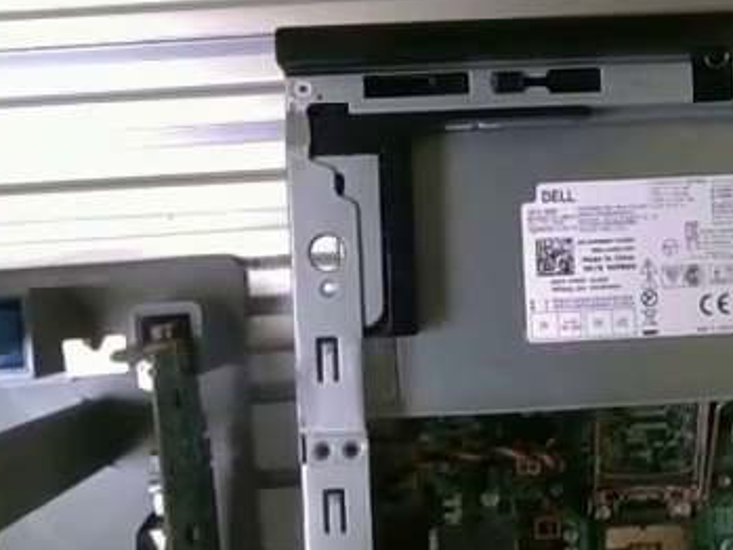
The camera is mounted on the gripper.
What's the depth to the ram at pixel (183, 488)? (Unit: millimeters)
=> Approx. 316 mm
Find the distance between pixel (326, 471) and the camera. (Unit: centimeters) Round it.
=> Approx. 21 cm
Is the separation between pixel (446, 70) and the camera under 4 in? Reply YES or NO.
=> NO
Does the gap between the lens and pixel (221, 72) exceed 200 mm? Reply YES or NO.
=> YES
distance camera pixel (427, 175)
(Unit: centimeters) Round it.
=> Approx. 22 cm
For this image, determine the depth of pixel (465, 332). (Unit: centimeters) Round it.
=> Approx. 22 cm
